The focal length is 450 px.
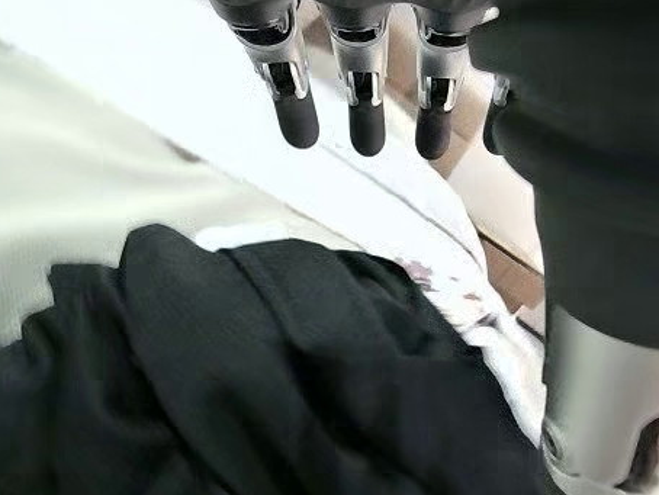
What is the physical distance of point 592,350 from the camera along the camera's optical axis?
0.06 m

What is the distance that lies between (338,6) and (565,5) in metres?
0.06

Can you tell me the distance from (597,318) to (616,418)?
18 mm

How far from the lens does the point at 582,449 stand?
0.224 feet

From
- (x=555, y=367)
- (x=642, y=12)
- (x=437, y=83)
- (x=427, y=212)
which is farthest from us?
(x=427, y=212)

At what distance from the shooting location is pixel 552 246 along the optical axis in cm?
5.9

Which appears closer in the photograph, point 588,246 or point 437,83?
point 588,246

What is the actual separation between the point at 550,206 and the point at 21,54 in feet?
1.69

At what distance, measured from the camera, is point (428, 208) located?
933 mm

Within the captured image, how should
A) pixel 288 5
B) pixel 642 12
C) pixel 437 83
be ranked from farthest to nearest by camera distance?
pixel 437 83
pixel 288 5
pixel 642 12

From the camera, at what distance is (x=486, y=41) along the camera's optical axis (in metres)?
0.06

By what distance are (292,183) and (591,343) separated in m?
0.53

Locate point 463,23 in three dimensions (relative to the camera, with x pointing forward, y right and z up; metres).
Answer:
(0.105, 0.033, 0.054)

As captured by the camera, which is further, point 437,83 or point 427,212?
point 427,212

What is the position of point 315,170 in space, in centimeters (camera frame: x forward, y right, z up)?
(67.7, -1.7, 11.4)

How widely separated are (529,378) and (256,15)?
268 millimetres

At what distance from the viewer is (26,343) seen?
179mm

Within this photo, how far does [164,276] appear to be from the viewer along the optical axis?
18.9cm

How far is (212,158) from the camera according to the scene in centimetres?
49.5

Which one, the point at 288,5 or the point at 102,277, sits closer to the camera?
the point at 288,5

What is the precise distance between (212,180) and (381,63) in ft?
1.09

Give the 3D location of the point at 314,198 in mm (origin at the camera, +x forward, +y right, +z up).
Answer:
(571, -16, 62)

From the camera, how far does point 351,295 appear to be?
201mm
